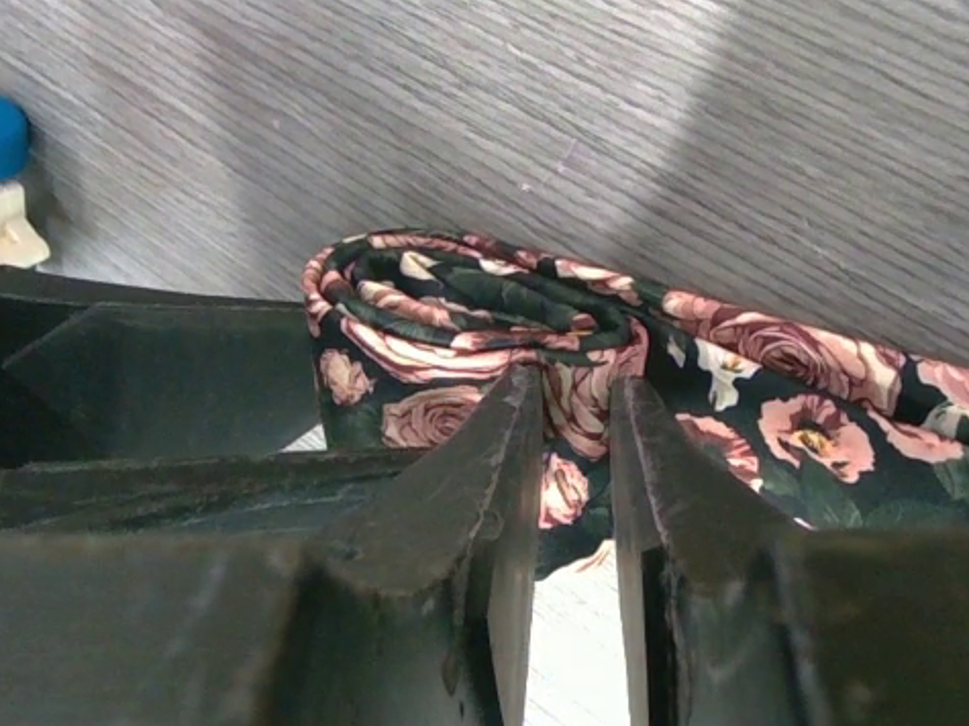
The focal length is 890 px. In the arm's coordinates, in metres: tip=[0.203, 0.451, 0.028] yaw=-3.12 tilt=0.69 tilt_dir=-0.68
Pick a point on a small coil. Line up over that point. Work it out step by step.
Small coil: pixel (453, 296)
Going straight down, the gripper lands at: (575, 393)
Offset right in the picture ~ -0.024 m
Offset up in the picture ~ 0.013 m
Picture right, in the arm's axes = (cos(yaw), sin(yaw)) = (cos(-3.12), sin(-3.12)) = (-1.000, -0.022)
Picture up, in the arm's axes = (-sin(yaw), cos(yaw)) = (0.022, -1.000)
Move = offset right * picture right + offset up * picture up = -0.024 * (-1.000, -0.022) + 0.013 * (0.022, -1.000) = (0.024, -0.012) m
Target = tip + move = (0.203, 0.451) + (0.024, -0.012) = (0.227, 0.439) m
Length of the move = sqrt(0.024**2 + (-0.012)**2) = 0.027 m
Lined up before moving (within 0.02 m)? 0.027 >= 0.02, so no
